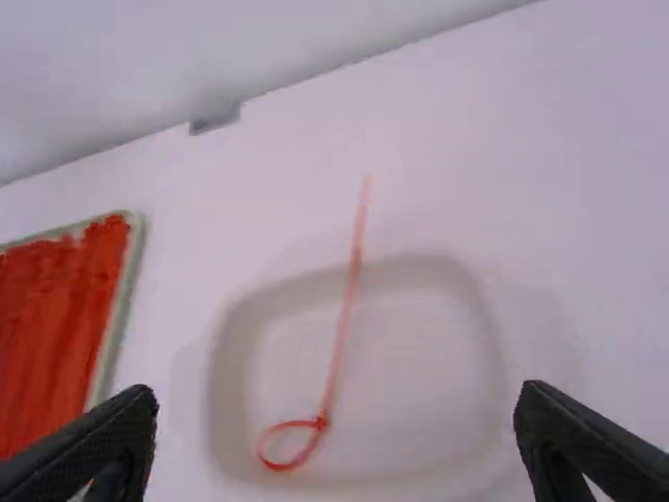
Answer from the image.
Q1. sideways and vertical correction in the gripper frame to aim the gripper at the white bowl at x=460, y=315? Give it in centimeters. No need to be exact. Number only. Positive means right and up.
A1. (8, -7)

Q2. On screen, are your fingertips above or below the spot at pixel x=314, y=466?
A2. above

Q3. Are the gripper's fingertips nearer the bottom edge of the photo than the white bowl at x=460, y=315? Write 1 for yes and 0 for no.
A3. 1

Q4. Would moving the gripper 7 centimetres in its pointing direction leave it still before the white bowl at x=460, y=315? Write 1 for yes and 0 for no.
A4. 1

